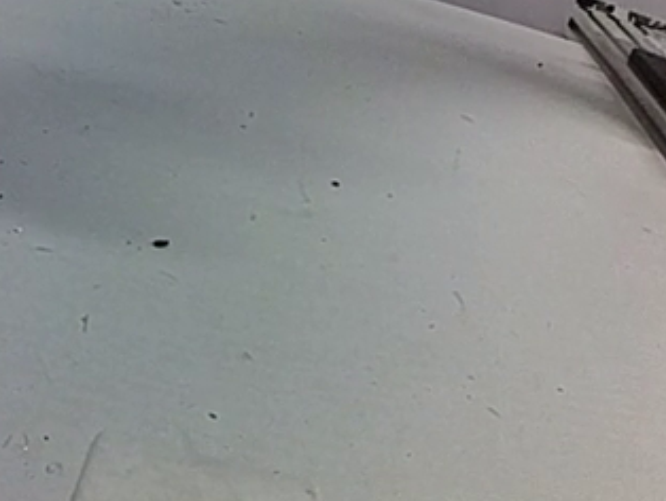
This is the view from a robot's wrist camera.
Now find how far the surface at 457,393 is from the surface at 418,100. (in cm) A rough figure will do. It comes to 20 cm.
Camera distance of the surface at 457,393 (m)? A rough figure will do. That's 0.20 m.
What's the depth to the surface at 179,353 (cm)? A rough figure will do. It's 18 cm away.
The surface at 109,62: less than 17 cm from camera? No
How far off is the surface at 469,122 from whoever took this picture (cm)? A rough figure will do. Looks like 36 cm.
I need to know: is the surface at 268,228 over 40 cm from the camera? No
